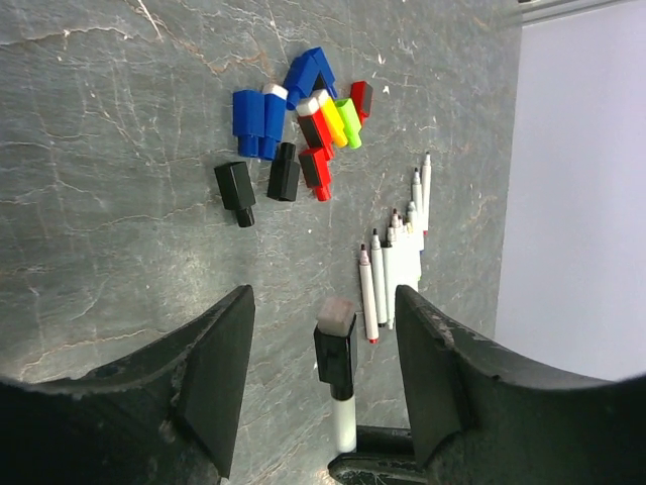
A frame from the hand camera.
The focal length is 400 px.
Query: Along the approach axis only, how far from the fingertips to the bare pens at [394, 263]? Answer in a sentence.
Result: Measured along the approach axis, the fingertips are short of the bare pens at [394, 263] by 0.128 m.
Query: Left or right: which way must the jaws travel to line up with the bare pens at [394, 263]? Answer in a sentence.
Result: The lateral correction needed for the bare pens at [394, 263] is to the right.
